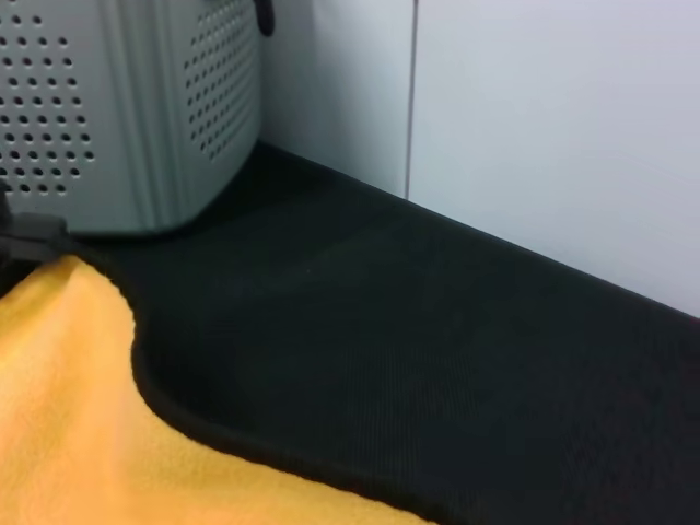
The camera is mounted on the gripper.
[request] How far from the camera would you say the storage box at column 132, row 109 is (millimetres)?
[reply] 354 mm
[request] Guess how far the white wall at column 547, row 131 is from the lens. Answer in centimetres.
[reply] 41.3 cm
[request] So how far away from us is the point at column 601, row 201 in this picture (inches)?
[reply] 16.0 in
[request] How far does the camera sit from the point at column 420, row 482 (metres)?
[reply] 0.248 m
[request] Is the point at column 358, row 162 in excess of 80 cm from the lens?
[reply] Nope
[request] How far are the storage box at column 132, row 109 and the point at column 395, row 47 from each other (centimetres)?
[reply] 20.1 cm
